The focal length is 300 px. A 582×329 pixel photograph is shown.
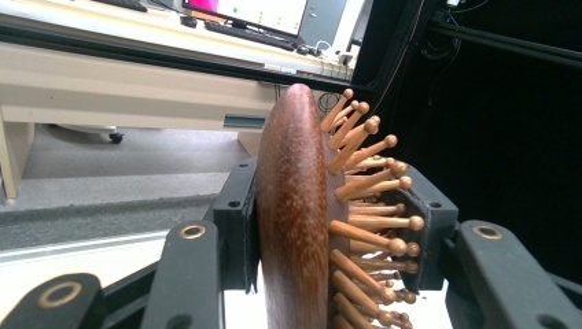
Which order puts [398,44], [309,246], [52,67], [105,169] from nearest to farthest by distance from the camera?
[309,246]
[52,67]
[398,44]
[105,169]

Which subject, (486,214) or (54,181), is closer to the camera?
(486,214)

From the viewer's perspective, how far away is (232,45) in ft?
4.062

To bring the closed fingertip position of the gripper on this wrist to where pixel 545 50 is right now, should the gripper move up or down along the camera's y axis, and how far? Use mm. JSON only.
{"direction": "up", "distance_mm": 358}

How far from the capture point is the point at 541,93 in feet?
3.171

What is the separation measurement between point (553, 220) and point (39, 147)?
2.183 meters

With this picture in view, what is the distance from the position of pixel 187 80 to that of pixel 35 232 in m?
0.790

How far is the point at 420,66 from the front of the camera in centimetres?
128.3

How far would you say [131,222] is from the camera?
4.002 feet

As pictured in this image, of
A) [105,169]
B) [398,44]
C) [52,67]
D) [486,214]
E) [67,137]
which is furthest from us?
[67,137]

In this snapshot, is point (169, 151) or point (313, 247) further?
point (169, 151)

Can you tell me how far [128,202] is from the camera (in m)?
1.314

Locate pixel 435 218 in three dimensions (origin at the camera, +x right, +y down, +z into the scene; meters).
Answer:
(0.038, 0.014, 0.079)

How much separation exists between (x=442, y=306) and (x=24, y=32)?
1.004m

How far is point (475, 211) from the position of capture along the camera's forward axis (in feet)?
3.874

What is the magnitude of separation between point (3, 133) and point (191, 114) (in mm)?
645

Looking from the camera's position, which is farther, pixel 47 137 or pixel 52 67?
pixel 47 137

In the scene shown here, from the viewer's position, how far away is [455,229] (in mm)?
79

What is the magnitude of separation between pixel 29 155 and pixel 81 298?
180.5cm

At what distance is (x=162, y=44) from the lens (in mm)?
1081

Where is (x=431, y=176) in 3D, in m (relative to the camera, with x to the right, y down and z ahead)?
(0.635, 0.053, 1.348)

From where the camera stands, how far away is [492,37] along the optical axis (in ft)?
3.359

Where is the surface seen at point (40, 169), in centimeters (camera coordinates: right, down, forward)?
(-114.1, 2.2, 134.1)

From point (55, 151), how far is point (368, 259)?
1.836 m

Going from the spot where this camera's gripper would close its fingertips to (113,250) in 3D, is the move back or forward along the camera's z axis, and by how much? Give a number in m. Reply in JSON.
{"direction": "forward", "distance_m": 0.253}

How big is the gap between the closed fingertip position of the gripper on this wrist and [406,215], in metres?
0.036

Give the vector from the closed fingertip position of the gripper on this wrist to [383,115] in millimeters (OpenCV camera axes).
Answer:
(408, -229, 1237)
